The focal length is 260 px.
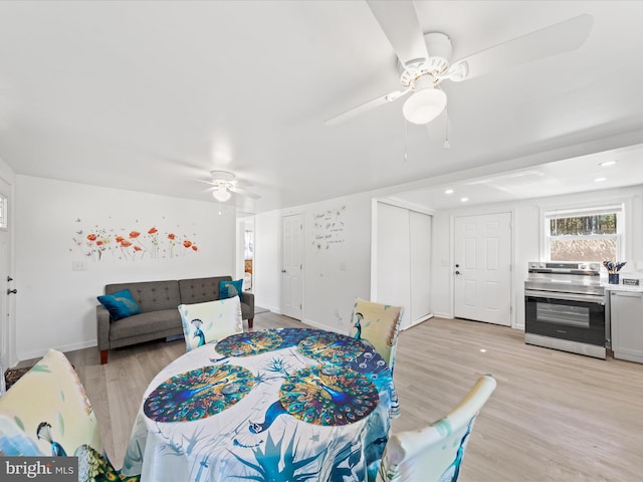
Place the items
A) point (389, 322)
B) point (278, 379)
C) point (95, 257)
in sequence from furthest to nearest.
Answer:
1. point (95, 257)
2. point (389, 322)
3. point (278, 379)

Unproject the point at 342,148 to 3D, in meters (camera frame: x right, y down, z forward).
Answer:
(0.18, -0.81, 2.28)

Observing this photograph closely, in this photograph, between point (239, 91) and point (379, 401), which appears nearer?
point (379, 401)

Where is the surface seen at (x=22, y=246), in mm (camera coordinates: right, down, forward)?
(-3574, 66, 3113)

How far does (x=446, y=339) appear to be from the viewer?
12.6ft

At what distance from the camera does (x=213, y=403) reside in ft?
3.31

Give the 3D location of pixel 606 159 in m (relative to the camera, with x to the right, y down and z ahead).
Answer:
(2.59, -0.74, 2.36)

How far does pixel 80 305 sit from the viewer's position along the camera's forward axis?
347 cm

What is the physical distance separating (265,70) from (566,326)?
4503 millimetres

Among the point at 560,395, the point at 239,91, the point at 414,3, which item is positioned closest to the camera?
the point at 414,3

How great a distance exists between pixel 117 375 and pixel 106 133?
2380 millimetres

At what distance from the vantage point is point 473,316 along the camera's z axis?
4.80 metres

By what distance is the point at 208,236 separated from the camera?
185 inches

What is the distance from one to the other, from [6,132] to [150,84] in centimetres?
156

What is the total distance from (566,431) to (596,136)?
223 cm

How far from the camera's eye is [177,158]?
2492 mm

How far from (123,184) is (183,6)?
131 inches

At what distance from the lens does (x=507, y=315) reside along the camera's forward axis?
444 cm

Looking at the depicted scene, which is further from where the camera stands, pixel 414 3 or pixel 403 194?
pixel 403 194

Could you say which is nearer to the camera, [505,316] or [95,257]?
[95,257]

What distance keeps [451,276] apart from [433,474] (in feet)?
16.2

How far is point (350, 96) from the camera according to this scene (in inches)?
60.1

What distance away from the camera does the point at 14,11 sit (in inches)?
39.1
